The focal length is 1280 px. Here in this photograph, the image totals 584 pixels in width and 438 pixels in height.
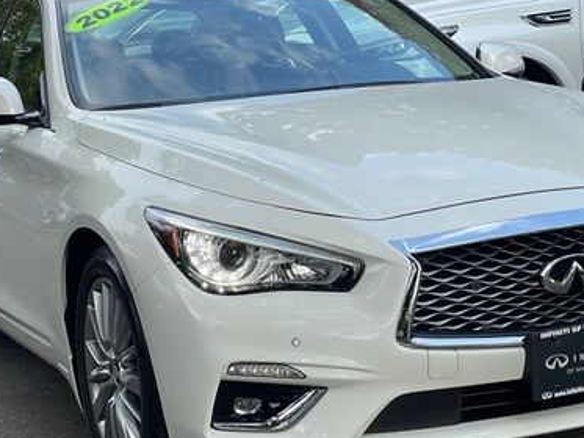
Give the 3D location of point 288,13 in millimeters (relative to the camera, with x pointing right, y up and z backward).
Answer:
(-12, 820, -5121)

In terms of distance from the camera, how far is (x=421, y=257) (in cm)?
330

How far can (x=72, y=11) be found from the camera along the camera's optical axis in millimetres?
4925

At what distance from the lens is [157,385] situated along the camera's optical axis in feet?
11.7

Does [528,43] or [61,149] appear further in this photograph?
[528,43]

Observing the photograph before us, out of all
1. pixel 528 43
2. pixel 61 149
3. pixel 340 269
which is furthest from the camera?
pixel 528 43

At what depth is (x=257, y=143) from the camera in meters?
3.88

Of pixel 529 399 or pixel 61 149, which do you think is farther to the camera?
pixel 61 149

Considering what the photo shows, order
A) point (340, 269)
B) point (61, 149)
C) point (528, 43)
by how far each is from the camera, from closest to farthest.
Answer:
point (340, 269), point (61, 149), point (528, 43)

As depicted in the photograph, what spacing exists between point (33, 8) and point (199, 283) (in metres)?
2.21

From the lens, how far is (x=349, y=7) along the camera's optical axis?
536 centimetres

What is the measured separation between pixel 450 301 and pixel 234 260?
1.90 feet

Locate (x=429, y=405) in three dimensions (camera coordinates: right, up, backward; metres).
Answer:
(0.36, -0.49, -3.35)

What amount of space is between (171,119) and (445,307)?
1343mm

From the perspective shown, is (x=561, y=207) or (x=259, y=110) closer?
(x=561, y=207)

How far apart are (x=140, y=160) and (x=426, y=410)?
3.89 feet

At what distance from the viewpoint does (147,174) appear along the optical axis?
12.4 feet

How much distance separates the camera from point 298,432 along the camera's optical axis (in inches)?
131

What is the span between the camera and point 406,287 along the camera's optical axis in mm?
3262

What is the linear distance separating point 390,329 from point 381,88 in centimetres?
161

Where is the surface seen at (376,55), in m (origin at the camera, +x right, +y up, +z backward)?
(0.33, 0.64, -5.01)

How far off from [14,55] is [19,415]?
1447 millimetres

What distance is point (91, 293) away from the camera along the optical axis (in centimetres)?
400
